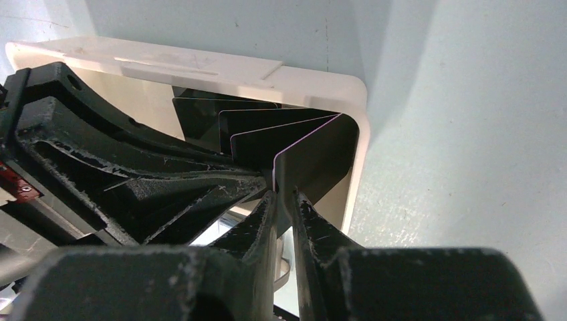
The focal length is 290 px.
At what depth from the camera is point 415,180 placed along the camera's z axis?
0.203 metres

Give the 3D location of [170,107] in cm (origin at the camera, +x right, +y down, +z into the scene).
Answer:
(-10.5, -5.0, 26.2)

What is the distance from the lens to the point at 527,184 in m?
0.173

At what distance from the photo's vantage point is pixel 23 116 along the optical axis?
97 millimetres

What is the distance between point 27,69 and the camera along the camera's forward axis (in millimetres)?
117

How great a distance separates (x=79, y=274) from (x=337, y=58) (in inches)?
7.00

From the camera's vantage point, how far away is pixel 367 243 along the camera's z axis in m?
0.255

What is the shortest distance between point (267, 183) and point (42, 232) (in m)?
0.114

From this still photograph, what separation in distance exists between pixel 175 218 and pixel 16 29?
0.328 meters

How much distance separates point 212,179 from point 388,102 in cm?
11.8

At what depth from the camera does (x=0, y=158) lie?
0.086 m

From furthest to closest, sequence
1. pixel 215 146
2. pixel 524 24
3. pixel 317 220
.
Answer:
pixel 215 146
pixel 524 24
pixel 317 220

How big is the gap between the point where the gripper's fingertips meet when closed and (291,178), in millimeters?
9

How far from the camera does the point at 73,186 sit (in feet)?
0.350

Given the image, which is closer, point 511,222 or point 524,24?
point 524,24

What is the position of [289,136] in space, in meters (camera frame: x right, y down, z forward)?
(0.002, -0.016, 0.182)

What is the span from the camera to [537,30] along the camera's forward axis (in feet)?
0.444

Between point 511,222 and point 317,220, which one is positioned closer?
point 317,220

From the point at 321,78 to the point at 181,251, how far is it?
154 millimetres

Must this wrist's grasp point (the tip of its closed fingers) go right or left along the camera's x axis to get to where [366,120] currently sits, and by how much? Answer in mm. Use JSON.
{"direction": "right", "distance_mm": 37}

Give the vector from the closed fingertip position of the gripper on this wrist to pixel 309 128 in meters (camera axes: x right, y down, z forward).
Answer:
(0.016, -0.038, 0.032)

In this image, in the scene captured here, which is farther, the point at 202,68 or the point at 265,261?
the point at 202,68

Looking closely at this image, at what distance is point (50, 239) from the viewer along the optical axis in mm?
109

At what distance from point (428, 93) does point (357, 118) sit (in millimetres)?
67

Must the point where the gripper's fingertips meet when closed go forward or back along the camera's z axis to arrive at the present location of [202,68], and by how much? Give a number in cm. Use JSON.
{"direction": "forward", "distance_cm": 2.7}

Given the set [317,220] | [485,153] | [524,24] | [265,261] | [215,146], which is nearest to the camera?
[265,261]

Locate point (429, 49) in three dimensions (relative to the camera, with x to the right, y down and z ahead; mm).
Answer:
(80, -62, 158)
